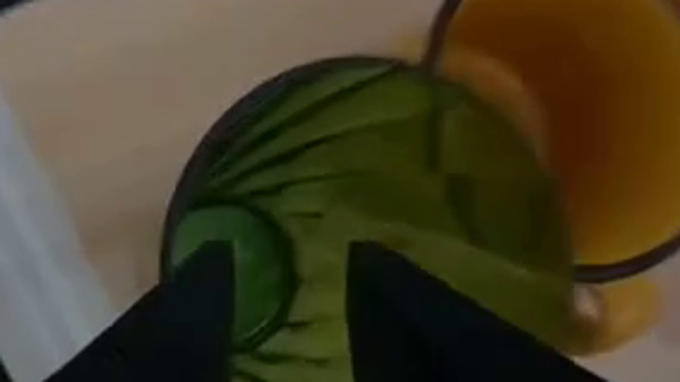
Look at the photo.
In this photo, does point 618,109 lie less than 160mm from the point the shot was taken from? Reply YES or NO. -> NO
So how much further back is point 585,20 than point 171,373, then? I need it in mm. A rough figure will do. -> 214mm behind.
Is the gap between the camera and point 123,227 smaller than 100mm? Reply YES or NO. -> NO
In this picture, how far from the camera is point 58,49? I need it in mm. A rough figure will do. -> Estimated at 287mm.
